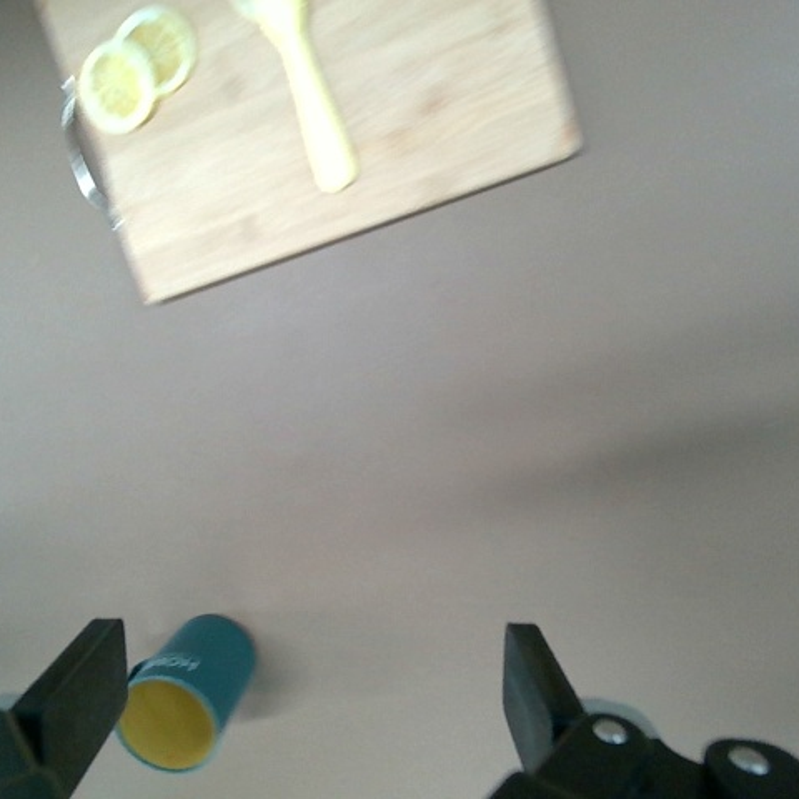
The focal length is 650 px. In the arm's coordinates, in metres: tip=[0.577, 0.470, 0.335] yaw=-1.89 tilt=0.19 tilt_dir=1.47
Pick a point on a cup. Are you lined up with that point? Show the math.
Cup: at (185, 691)
Where the gripper would land: (429, 411)
Error right in the image: about -0.182 m
Error up in the image: about -0.213 m
Image right, in the arm's axes = (cos(yaw), sin(yaw)) = (cos(-1.89), sin(-1.89)) = (-0.314, -0.949)
Image up, in the arm's axes = (-sin(yaw), cos(yaw)) = (0.949, -0.314)
Move = error right * image right + error up * image up = -0.182 * (-0.314, -0.949) + (-0.213) * (0.949, -0.314) = (-0.145, 0.240) m
Target = tip + move = (0.577, 0.470) + (-0.145, 0.240) = (0.432, 0.710) m
Distance to move = sqrt((-0.145)^2 + 0.240^2) = 0.280 m
Lined up (within 0.02 m)? 0.280 >= 0.02, so no
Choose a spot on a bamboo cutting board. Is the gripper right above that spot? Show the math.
Bamboo cutting board: at (448, 87)
Where the gripper would land: (429, 411)
Error right in the image: about 0.014 m
Error up in the image: about 0.228 m
Image right, in the arm's axes = (cos(yaw), sin(yaw)) = (cos(-1.89), sin(-1.89)) = (-0.314, -0.949)
Image up, in the arm's axes = (-sin(yaw), cos(yaw)) = (0.949, -0.314)
Move = error right * image right + error up * image up = 0.014 * (-0.314, -0.949) + 0.228 * (0.949, -0.314) = (0.212, -0.085) m
Target = tip + move = (0.577, 0.470) + (0.212, -0.085) = (0.789, 0.385) m
Distance to move = sqrt(0.212^2 + (-0.085)^2) = 0.228 m
Lined up (within 0.02 m)? 0.228 >= 0.02, so no
